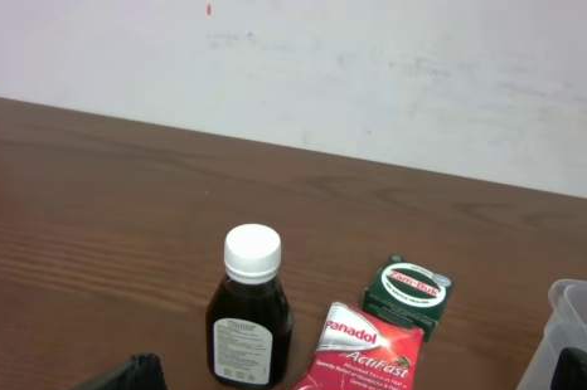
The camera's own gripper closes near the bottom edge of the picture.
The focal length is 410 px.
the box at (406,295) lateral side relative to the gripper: right
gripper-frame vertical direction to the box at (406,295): down
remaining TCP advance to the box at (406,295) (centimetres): 20.3
